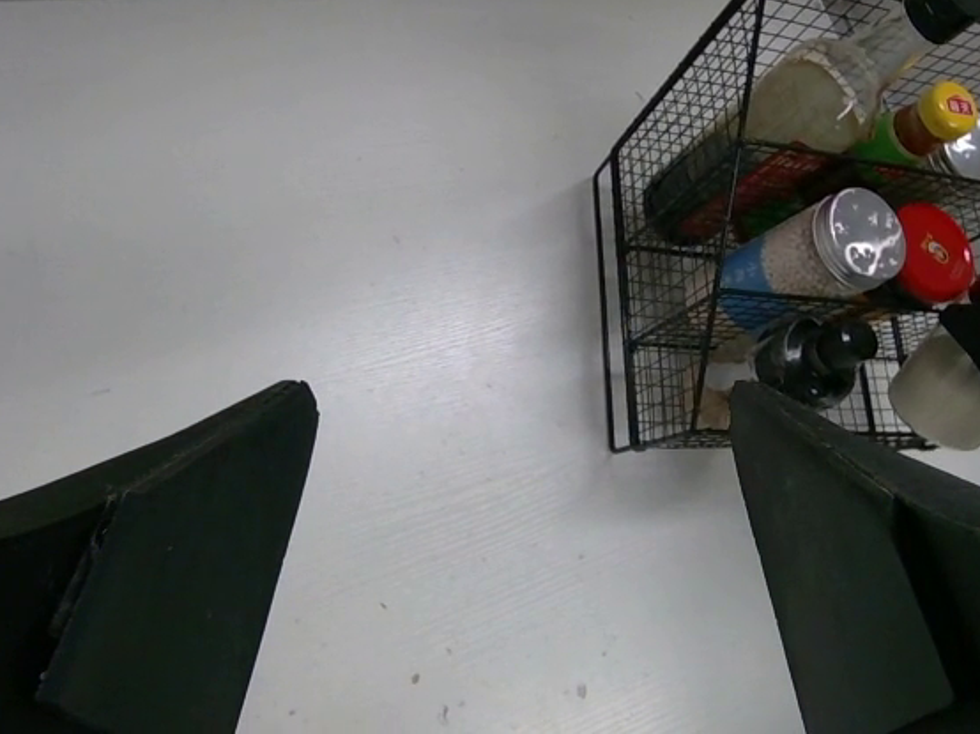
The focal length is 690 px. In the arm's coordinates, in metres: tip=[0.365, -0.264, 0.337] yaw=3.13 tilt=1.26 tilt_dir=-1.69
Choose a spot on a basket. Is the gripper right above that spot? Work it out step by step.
Basket: pixel (658, 283)
Where the gripper would land: (372, 513)
Gap right in the picture ≈ 0.204 m
Gap up in the picture ≈ 0.179 m
Picture right, in the arm's axes = (cos(yaw), sin(yaw)) = (cos(3.13), sin(3.13)) = (-1.000, 0.012)
Picture up, in the arm's axes = (-sin(yaw), cos(yaw)) = (-0.012, -1.000)
Move = gap right * picture right + gap up * picture up = 0.204 * (-1.000, 0.012) + 0.179 * (-0.012, -1.000) = (-0.206, -0.177) m
Target = tip + move = (0.365, -0.264) + (-0.206, -0.177) = (0.159, -0.441) m
Distance to move = sqrt((-0.206)^2 + (-0.177)^2) = 0.272 m
Lined up (within 0.02 m)? 0.272 >= 0.02, so no
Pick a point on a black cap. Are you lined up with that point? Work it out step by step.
Black cap: pixel (945, 0)
Where the gripper would land: (372, 513)
Gap right in the picture ≈ 0.206 m
Gap up in the picture ≈ 0.204 m
Picture right, in the arm's axes = (cos(yaw), sin(yaw)) = (cos(3.13), sin(3.13)) = (-1.000, 0.012)
Picture up, in the arm's axes = (-sin(yaw), cos(yaw)) = (-0.012, -1.000)
Move = gap right * picture right + gap up * picture up = 0.206 * (-1.000, 0.012) + 0.204 * (-0.012, -1.000) = (-0.208, -0.202) m
Target = tip + move = (0.365, -0.264) + (-0.208, -0.202) = (0.157, -0.466) m
Distance to move = sqrt((-0.208)^2 + (-0.202)^2) = 0.290 m
Lined up (within 0.02 m)? 0.290 >= 0.02, so no
